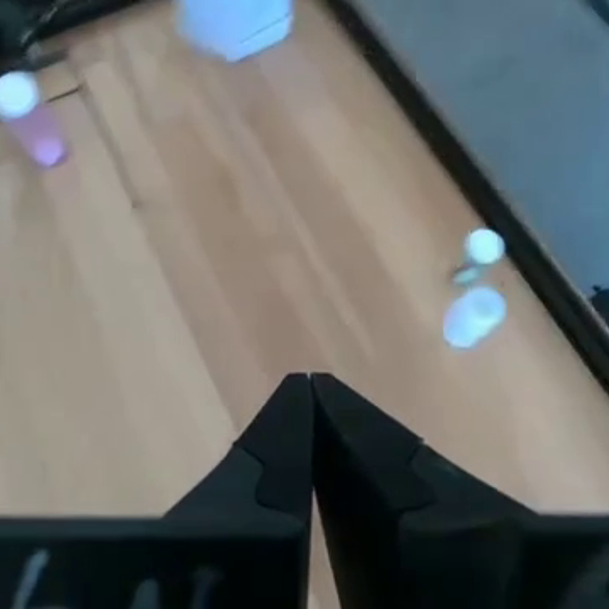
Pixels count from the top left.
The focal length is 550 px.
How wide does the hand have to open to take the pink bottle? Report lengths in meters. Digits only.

0.026

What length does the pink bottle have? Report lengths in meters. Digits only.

0.064

